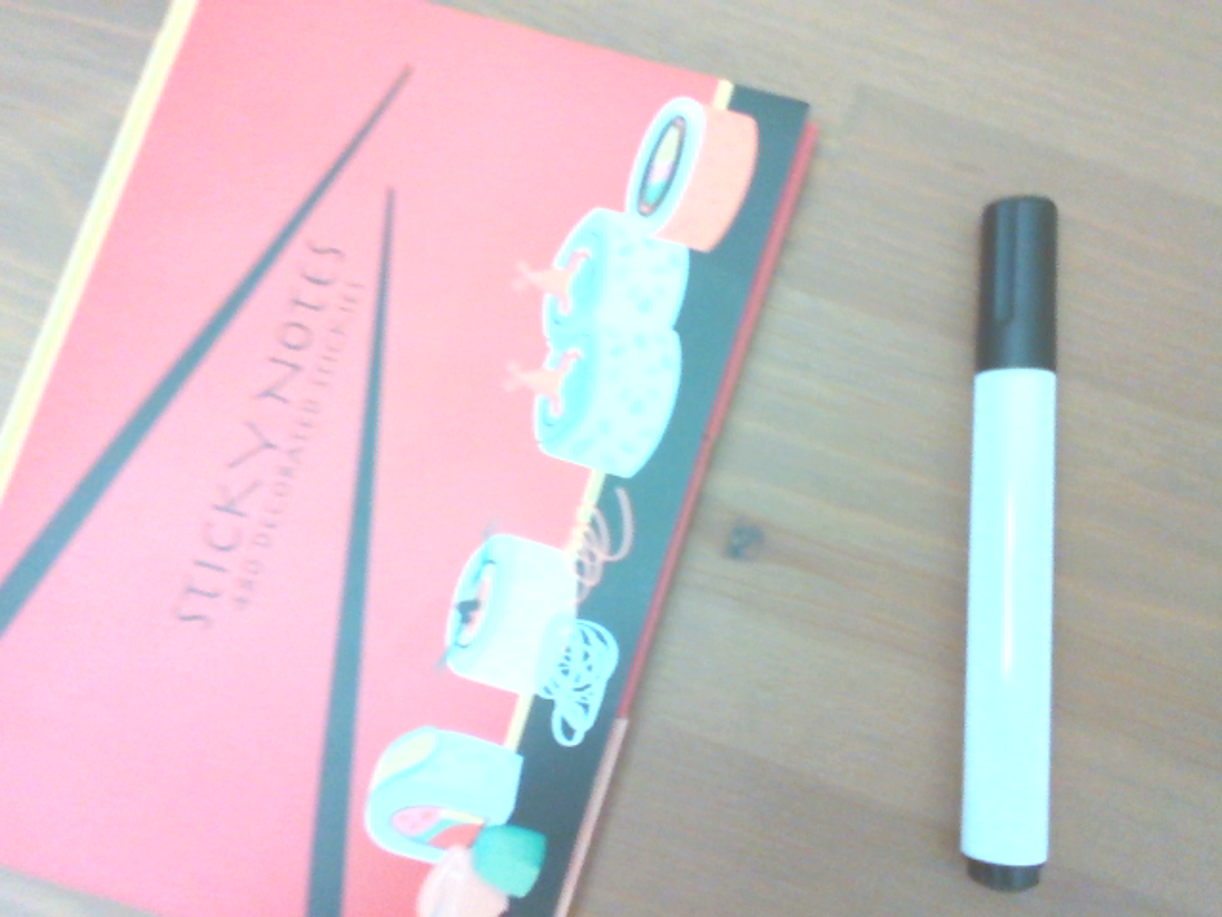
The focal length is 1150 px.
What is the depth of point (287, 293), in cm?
22.6
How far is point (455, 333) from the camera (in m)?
0.225
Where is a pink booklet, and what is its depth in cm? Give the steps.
Position in the image: (384, 478)
Opposite edges: (34, 366), (674, 571)
Apparent span = √((674 - 34)² + (571 - 366)²) = 672 px
Physical span ≈ 13.0 cm
Depth = focal length × physical span / apparent span = 1150 × 13.0 / 672 = 22.2 cm
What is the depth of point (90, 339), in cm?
22.6
